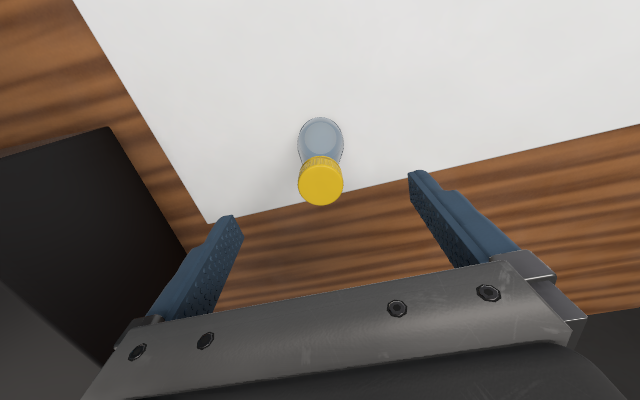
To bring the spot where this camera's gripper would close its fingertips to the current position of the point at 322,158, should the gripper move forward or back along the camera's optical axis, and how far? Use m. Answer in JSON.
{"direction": "back", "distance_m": 0.027}

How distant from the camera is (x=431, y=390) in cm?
4.3

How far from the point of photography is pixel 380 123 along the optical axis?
0.197 meters

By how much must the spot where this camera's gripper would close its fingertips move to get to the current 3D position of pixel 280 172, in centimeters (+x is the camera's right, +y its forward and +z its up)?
(-3.5, 6.4, 2.9)

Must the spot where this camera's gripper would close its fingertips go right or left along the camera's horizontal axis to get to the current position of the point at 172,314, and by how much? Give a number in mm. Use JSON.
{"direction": "left", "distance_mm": 57}

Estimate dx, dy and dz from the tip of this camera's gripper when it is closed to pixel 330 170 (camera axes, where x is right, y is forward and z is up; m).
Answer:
(0.005, -0.034, 0.019)

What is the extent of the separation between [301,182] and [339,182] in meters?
0.019

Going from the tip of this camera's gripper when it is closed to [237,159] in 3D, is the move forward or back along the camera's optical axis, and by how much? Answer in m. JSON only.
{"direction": "forward", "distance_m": 0.058}

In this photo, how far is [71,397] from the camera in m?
0.188

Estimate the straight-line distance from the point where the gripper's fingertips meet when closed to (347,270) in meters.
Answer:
0.157

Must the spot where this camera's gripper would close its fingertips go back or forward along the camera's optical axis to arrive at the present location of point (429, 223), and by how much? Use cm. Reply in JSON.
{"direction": "back", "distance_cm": 3.3}

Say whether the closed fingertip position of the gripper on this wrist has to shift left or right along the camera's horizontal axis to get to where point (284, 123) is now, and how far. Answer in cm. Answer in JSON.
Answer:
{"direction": "left", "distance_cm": 2.9}

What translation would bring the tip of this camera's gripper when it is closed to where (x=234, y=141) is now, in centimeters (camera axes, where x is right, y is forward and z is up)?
(-7.2, 5.0, 5.4)

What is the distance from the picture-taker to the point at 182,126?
19.8cm

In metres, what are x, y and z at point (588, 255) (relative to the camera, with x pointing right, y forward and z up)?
(0.303, 0.274, -0.063)

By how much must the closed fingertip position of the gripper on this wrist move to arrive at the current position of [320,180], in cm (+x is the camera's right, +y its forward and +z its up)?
(0.0, -3.1, 1.4)

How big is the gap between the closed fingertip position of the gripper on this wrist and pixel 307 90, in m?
0.094

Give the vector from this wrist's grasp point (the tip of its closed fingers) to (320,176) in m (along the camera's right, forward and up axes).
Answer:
(0.000, -0.033, 0.016)

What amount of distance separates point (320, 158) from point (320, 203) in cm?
2.4
